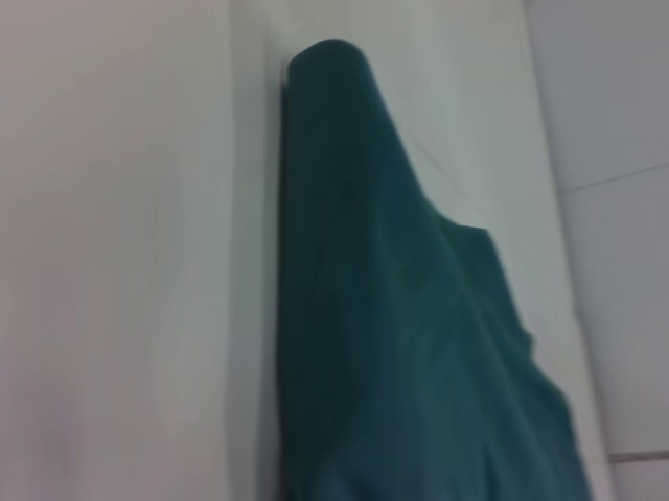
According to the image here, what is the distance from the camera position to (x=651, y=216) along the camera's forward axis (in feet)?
2.82

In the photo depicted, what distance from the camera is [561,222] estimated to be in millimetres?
924

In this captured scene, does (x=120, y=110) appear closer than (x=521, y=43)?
Yes

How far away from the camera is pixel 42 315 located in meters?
0.18

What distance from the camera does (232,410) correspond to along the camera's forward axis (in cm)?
23.8

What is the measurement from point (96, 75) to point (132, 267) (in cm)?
6.9

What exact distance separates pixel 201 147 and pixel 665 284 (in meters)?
0.75

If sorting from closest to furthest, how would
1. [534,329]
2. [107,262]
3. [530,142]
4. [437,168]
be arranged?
[107,262]
[437,168]
[534,329]
[530,142]

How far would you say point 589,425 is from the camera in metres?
0.76

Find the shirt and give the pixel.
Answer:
(397, 334)

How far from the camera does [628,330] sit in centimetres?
83.1

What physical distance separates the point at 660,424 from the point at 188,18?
0.75m

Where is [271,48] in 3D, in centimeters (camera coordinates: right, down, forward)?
(-2.9, -10.7, 32.9)

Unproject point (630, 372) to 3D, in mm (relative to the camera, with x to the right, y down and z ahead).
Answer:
(384, 149, 816)

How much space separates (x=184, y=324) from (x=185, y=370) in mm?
16

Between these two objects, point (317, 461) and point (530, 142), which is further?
point (530, 142)

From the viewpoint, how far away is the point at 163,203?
0.775 feet

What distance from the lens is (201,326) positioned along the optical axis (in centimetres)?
23.5
